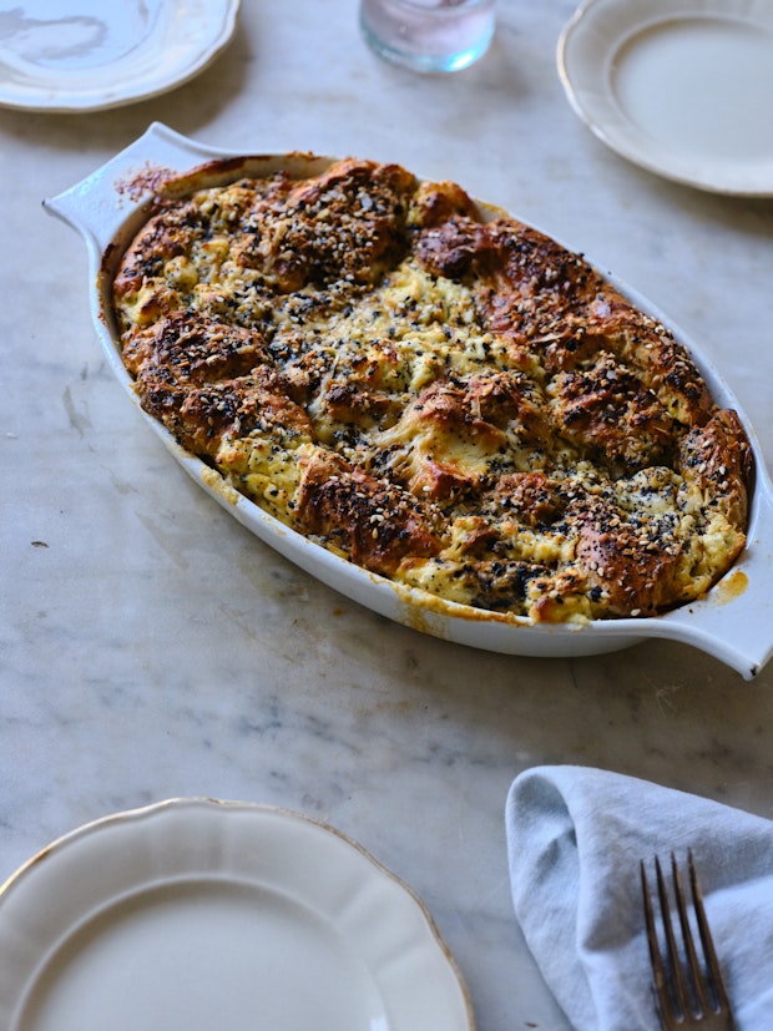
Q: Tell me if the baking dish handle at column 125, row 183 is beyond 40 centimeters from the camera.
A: yes
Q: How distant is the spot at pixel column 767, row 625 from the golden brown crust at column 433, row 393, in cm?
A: 17.5
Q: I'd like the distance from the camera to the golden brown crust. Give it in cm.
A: 72.6
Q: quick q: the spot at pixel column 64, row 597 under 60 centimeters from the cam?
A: no
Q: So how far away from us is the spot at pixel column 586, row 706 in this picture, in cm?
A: 71.2
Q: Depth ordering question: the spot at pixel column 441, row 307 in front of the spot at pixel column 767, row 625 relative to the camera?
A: no
